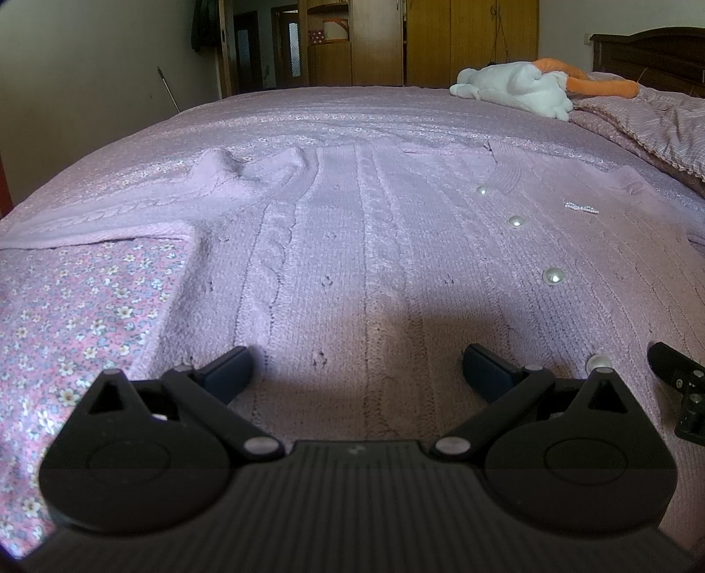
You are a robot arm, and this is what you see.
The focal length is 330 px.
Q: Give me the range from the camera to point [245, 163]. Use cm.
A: Point [245, 163] lies at roughly 35.6 centimeters from the camera.
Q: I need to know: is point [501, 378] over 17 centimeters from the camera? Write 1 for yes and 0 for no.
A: 0
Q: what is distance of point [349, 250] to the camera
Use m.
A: The depth of point [349, 250] is 0.208 meters.
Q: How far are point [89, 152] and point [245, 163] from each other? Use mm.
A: Measured point to point, point [89, 152] and point [245, 163] are 1808 millimeters apart.
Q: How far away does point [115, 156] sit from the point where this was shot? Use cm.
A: The range from the camera to point [115, 156] is 49.3 centimeters.
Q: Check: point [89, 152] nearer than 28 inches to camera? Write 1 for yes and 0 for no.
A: 0
